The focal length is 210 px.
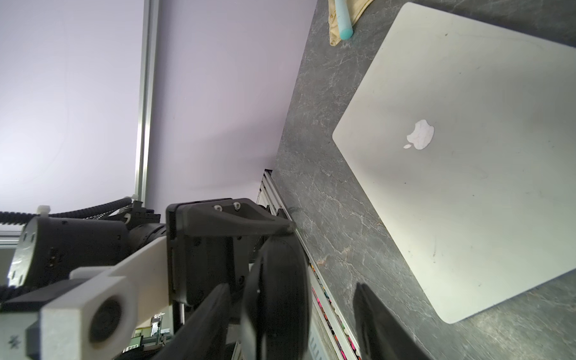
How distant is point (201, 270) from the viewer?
17.2cm

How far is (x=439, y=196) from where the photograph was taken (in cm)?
22.6

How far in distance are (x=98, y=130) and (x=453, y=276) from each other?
0.80m

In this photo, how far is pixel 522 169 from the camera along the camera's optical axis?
0.17 meters

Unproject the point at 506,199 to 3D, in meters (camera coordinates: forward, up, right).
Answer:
(0.178, -0.015, 0.183)

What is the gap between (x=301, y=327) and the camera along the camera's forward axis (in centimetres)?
11.1

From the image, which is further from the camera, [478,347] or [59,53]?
[59,53]

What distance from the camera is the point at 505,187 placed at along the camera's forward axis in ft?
0.59

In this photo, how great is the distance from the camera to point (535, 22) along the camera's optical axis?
17.6 cm

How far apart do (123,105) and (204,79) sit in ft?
0.72

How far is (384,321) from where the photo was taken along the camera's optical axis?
7.5 cm

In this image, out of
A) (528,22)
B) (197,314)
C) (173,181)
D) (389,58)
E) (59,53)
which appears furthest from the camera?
(173,181)

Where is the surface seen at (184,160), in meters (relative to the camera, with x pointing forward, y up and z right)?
(0.676, 0.058, -0.326)

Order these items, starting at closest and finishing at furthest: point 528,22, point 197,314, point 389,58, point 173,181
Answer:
1. point 197,314
2. point 528,22
3. point 389,58
4. point 173,181

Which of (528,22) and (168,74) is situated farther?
(168,74)

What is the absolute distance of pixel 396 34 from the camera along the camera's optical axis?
304 millimetres

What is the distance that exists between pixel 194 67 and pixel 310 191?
44.4cm

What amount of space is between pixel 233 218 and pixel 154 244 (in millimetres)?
62

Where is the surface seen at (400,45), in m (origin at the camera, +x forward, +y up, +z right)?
(0.295, 0.175, 0.157)

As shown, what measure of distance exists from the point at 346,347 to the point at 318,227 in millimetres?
186

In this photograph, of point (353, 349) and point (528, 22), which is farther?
point (353, 349)

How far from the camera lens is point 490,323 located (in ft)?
0.61

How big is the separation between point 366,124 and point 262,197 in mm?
504
